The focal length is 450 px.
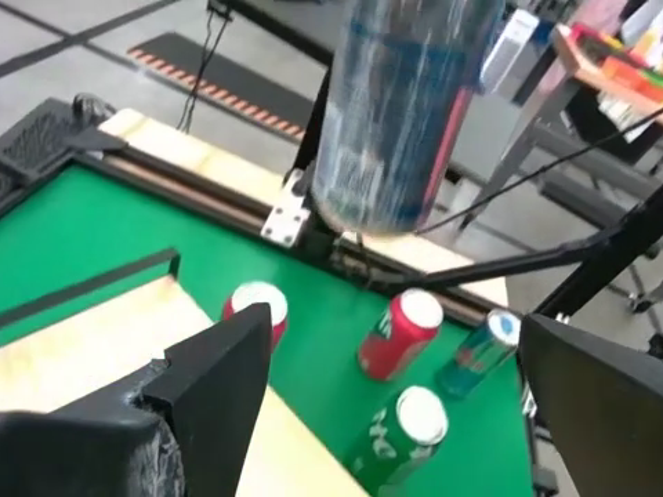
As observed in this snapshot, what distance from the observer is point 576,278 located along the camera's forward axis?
2.017 feet

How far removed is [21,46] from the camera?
2.198 m

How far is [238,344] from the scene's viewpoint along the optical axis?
8.4cm

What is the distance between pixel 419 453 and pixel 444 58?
36.2 centimetres

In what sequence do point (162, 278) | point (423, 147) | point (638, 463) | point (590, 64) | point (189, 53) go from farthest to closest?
point (189, 53)
point (590, 64)
point (162, 278)
point (423, 147)
point (638, 463)

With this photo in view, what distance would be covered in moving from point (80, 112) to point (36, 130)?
11.8 centimetres

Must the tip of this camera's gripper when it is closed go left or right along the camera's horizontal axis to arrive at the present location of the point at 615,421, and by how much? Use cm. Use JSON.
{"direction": "right", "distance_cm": 3.1}

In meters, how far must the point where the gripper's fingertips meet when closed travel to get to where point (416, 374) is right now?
0.524

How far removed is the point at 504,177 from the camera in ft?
7.395

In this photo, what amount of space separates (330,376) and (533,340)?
0.483 meters

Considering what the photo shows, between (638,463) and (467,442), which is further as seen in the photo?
(467,442)

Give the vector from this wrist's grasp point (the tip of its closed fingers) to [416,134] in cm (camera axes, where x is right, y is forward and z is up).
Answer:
(1.5, 5.0, 6.1)

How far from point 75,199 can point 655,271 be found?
10.903 feet

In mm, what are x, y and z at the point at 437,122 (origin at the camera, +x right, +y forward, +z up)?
(38, 158, 45)

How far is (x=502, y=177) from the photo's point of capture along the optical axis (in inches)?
88.89

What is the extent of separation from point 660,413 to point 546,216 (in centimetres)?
315.1

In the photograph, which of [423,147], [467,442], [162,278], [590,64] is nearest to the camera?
[423,147]

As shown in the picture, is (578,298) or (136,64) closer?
(578,298)

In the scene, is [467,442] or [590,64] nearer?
[467,442]

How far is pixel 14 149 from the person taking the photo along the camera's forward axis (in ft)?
3.233

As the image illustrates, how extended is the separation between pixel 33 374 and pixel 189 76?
253.6 centimetres

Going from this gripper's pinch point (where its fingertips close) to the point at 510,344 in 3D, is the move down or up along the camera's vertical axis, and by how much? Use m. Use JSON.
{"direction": "down", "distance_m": 0.098}

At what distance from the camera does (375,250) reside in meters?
0.750

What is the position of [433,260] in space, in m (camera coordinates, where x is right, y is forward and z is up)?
(0.181, 0.789, -0.021)

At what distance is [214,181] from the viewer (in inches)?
28.02

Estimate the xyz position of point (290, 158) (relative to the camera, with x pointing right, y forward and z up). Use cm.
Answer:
(-20.8, 233.6, 46.8)

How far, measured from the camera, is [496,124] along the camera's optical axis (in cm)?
119.9
